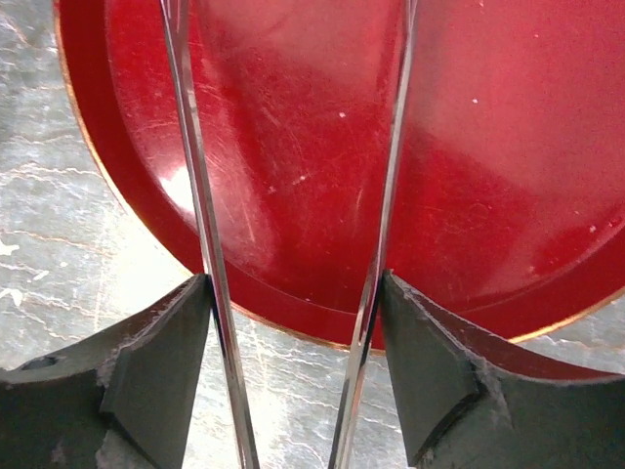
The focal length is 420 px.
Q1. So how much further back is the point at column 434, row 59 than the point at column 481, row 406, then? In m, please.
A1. 0.126

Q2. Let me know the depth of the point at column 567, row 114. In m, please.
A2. 0.196

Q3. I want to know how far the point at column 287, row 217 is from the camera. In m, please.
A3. 0.200

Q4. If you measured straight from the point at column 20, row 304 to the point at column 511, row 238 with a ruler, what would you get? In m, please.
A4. 0.244

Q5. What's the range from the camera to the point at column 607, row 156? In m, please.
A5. 0.197

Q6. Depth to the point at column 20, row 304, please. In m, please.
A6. 0.208

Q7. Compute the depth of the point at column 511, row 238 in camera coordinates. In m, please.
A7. 0.200

